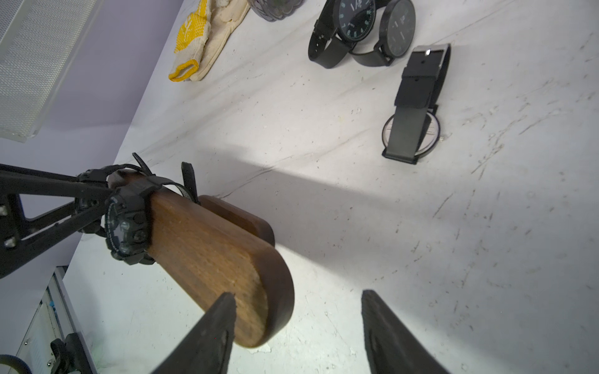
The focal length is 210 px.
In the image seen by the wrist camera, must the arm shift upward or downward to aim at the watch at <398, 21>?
The gripper, to aim squarely at the watch at <398, 21>, must move in the image up.

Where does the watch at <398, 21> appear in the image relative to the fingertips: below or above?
In the image, the watch at <398, 21> is above the fingertips.

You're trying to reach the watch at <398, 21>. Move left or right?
To line up with the watch at <398, 21>, the gripper must shift right.

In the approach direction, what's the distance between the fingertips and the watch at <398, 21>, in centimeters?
To be level with the watch at <398, 21>, the gripper must still advance 14.5 centimeters.

